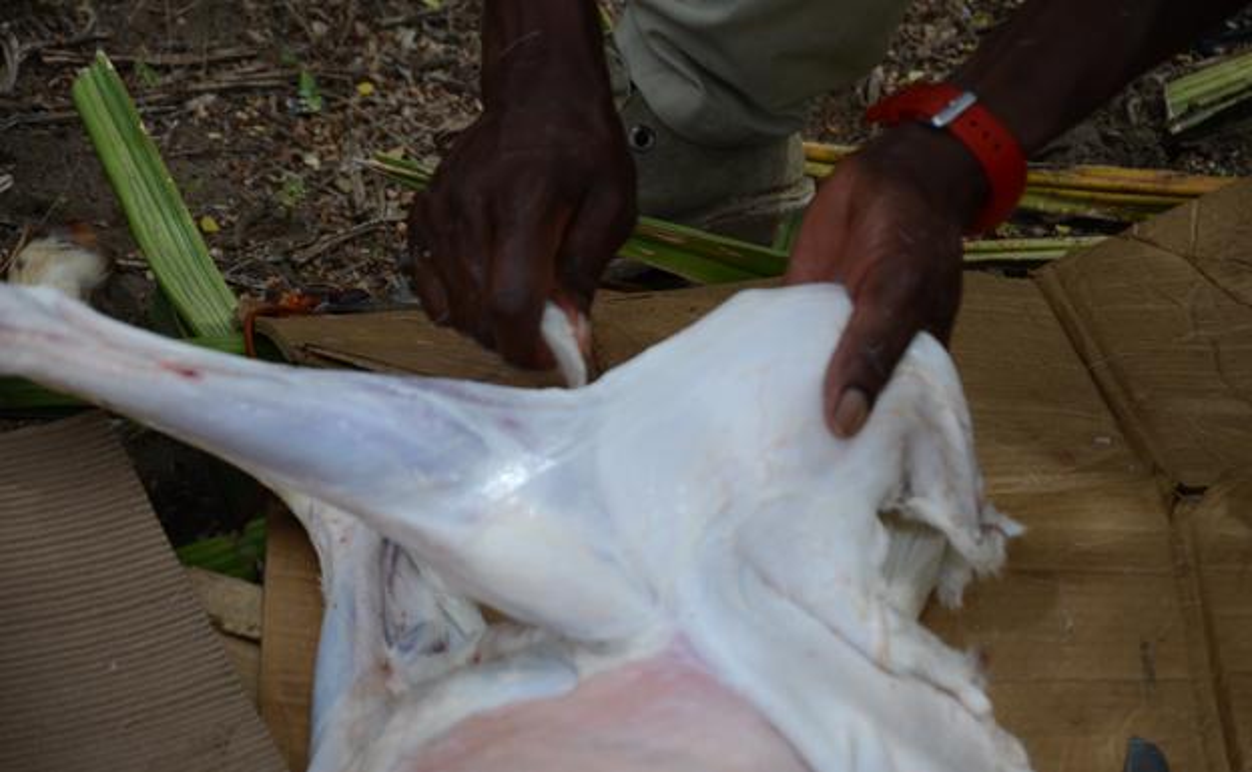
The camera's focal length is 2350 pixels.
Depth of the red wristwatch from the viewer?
about 0.951 meters
